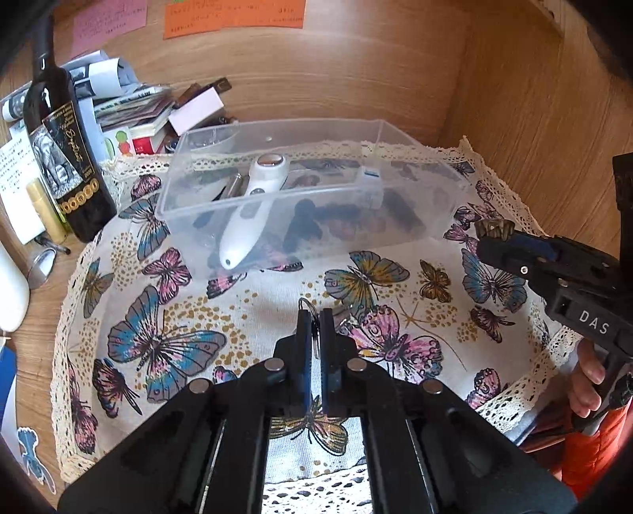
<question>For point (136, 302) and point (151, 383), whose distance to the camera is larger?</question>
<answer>point (136, 302)</answer>
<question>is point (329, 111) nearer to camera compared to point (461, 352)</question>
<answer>no</answer>
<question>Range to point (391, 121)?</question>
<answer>40.4 cm</answer>
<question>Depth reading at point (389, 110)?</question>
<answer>38.5 cm</answer>
